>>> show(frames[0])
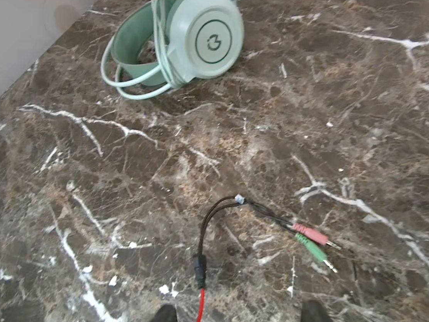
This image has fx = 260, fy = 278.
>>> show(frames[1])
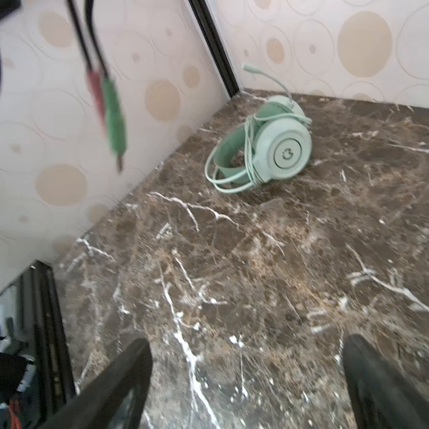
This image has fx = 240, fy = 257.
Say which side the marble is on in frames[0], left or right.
Right.

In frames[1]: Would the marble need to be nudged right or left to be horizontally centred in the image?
Left.

